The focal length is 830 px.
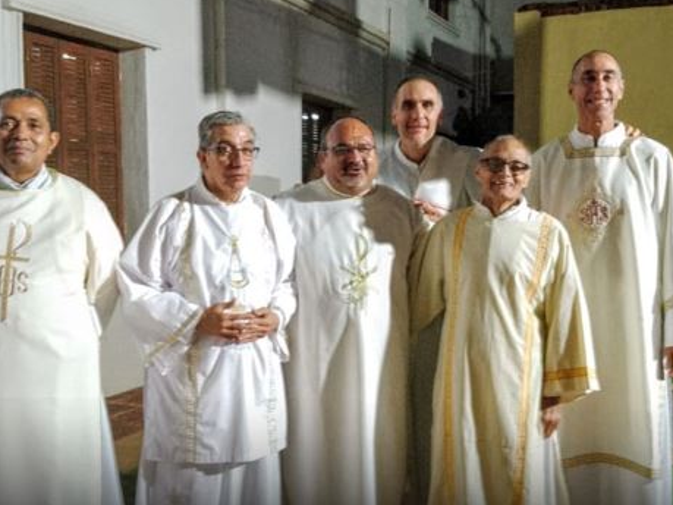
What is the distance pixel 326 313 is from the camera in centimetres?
332

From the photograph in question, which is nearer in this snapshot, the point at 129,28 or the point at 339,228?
the point at 339,228

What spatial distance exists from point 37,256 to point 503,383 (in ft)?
5.66

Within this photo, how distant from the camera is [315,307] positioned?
3.33 meters

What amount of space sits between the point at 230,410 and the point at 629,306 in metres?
1.68

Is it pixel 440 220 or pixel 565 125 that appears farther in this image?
pixel 565 125

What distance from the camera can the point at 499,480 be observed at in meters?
3.07

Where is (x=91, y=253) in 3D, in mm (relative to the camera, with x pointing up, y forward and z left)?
(-3, 3002, 886)

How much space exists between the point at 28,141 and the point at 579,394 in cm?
215

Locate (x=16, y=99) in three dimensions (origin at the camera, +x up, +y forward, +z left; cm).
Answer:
(52, 281, 108)

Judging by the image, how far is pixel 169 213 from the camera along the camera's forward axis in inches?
120

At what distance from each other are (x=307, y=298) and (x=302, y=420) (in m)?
0.49

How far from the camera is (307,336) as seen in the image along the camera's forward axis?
3.34 meters

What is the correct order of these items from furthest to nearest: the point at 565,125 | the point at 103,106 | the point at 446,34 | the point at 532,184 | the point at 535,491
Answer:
the point at 446,34, the point at 565,125, the point at 103,106, the point at 532,184, the point at 535,491

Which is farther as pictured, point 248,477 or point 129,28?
point 129,28

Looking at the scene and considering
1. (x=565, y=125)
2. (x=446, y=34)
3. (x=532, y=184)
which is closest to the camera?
(x=532, y=184)

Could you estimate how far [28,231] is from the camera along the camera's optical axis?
9.32 feet

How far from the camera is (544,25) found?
969cm

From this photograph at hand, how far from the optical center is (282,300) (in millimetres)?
3153

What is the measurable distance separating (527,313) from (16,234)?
1.84 m

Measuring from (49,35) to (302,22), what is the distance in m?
4.00

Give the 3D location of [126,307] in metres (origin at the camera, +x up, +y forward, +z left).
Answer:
(-0.20, 2.99, 0.76)

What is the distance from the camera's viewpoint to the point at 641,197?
3427mm
